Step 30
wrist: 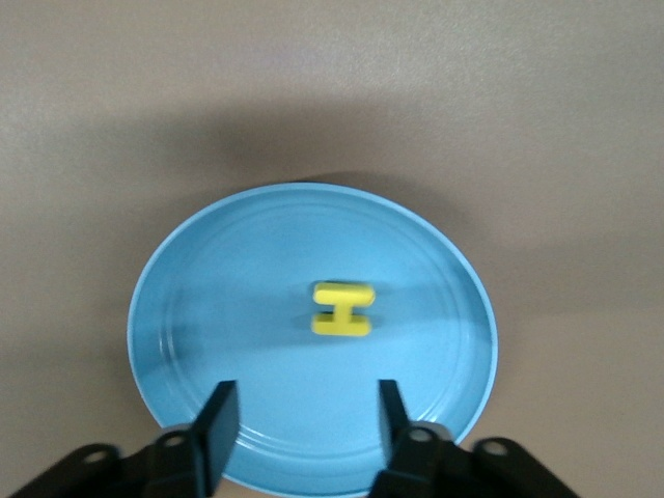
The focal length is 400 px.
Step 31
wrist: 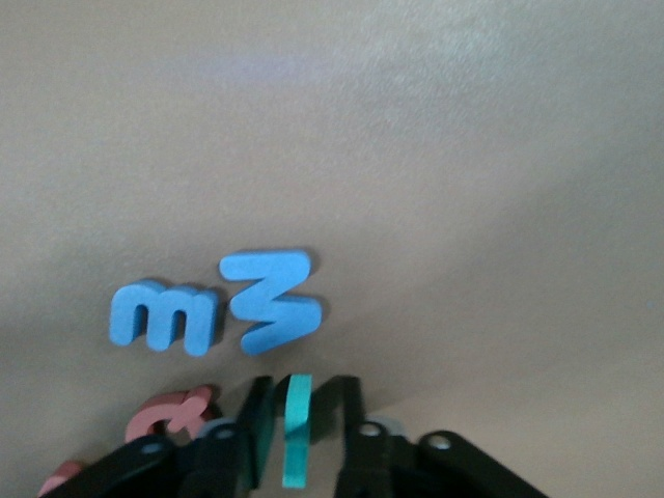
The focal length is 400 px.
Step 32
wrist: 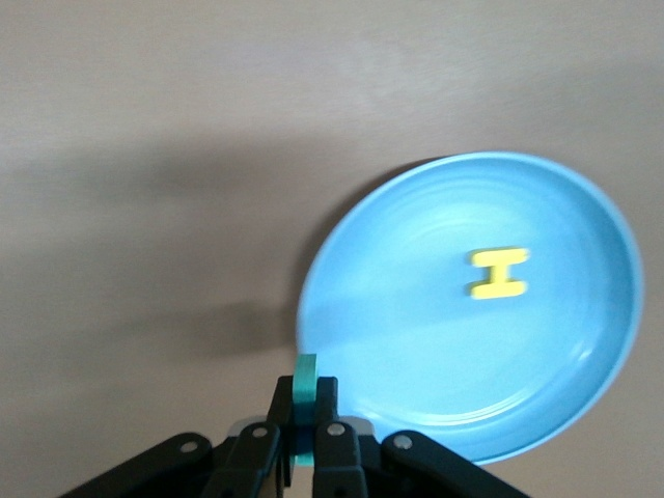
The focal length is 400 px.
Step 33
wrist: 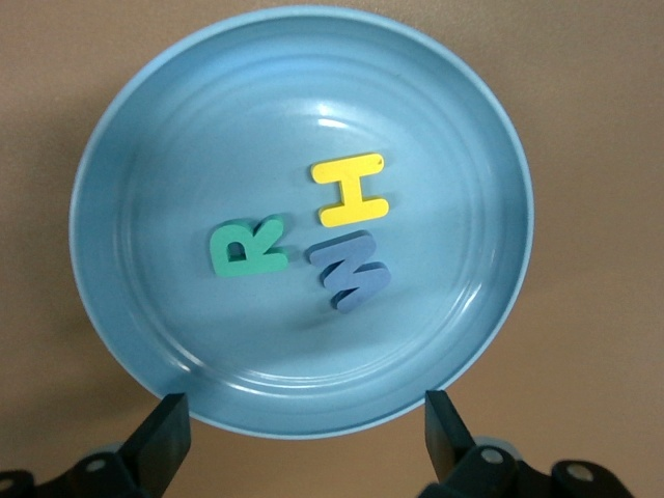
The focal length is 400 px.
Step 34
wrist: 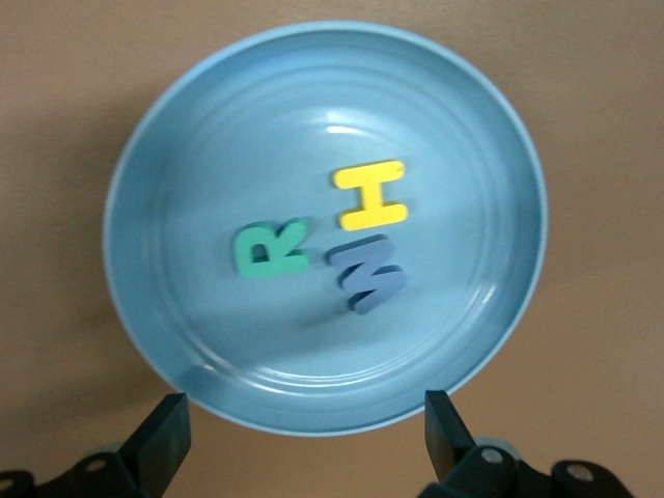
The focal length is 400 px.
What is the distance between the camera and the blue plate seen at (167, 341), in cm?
19.1cm.
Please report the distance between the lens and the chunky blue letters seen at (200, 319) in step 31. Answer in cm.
14.7cm.
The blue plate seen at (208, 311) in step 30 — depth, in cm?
22.9cm.
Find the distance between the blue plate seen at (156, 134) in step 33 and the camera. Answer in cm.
15.9cm.
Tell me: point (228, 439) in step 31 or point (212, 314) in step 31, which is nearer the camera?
Point (228, 439) in step 31.
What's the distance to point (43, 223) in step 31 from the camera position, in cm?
14.7cm.
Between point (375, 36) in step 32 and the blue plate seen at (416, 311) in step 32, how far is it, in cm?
15.6cm.
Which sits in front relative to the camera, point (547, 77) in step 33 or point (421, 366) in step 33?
Point (547, 77) in step 33.
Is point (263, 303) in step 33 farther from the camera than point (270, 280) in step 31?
Yes.
